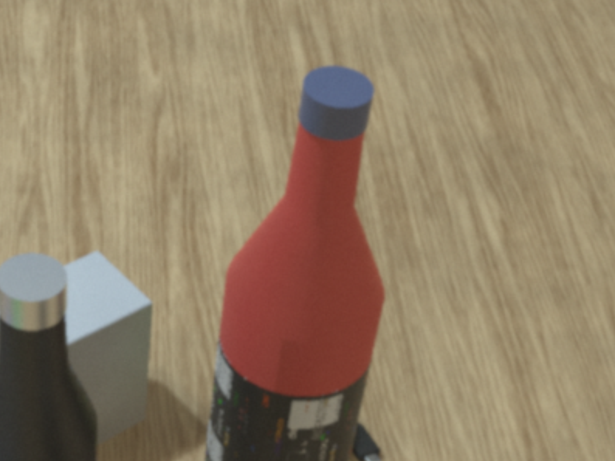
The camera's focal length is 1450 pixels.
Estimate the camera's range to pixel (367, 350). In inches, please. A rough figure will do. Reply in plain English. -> Around 27 inches.
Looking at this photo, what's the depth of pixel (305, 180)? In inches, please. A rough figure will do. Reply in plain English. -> 25 inches from the camera.
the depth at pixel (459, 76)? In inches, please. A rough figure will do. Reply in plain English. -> Its depth is about 46 inches.
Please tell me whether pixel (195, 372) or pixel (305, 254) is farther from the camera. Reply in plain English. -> Pixel (195, 372), I'd say.
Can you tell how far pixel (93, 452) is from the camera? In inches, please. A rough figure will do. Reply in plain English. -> 26 inches from the camera.
